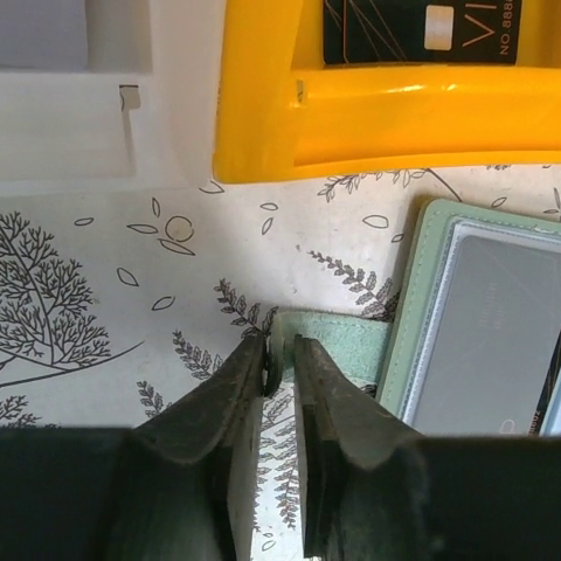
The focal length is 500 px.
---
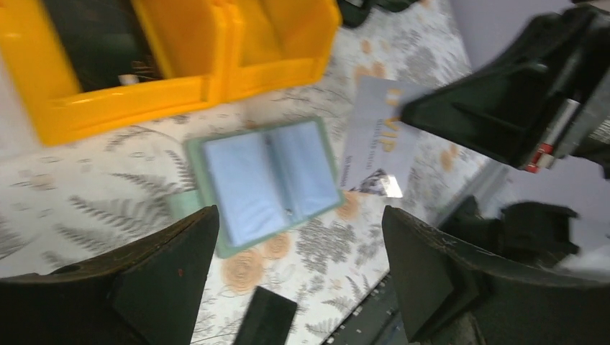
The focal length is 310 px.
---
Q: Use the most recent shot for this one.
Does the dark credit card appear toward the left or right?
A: left
